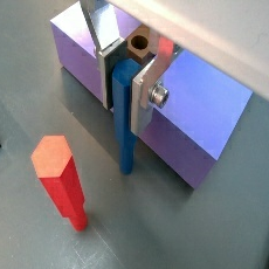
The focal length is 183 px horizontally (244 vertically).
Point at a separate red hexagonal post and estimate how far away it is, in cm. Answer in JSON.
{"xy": [61, 179], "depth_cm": 9.8}
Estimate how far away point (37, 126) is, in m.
0.232
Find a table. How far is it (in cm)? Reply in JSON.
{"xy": [182, 245], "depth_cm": 17.6}
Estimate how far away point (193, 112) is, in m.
0.172
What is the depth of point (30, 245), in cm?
17.6
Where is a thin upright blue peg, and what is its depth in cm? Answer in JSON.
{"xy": [125, 123], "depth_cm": 15.2}
